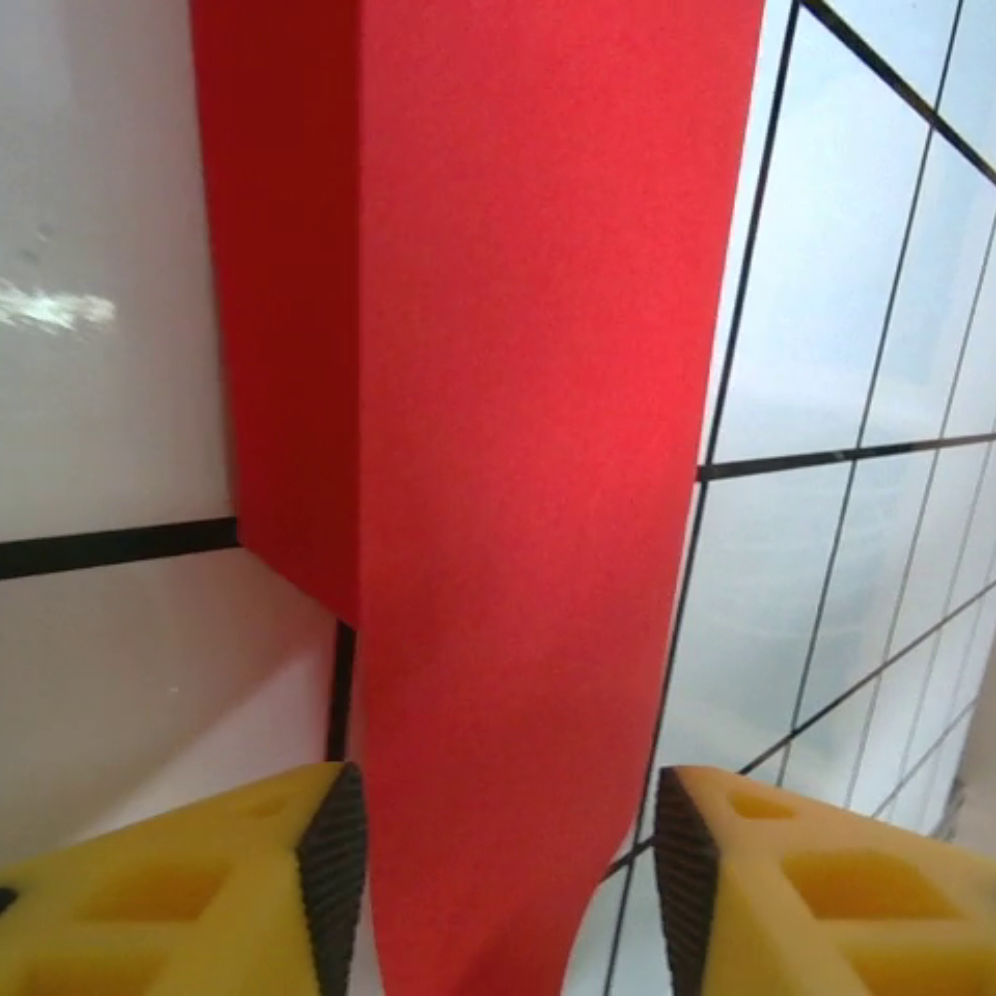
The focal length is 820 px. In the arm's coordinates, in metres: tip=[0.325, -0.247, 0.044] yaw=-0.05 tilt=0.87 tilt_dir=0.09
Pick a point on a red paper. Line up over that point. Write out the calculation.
Red paper: at (505, 395)
Going straight down, the gripper lands at: (412, 744)
Gap right in the picture ≈ 0.015 m
Gap up in the picture ≈ 0.043 m
Picture right, in the arm's axes = (cos(yaw), sin(yaw)) = (cos(-0.05), sin(-0.05)) = (0.999, -0.050)
Picture up, in the arm's axes = (-sin(yaw), cos(yaw)) = (0.050, 0.999)
Move = gap right × picture right + gap up × picture up = 0.015 × (0.999, -0.050) + 0.043 × (0.050, 0.999) = (0.017, 0.042) m
New position = tip + move = (0.325, -0.247) + (0.017, 0.042) = (0.342, -0.205) m
Distance to move = √(0.017² + 0.042²) = 0.045 m
Lined up to begin with (within 0.02 m)? 0.045 ≥ 0.02, so no
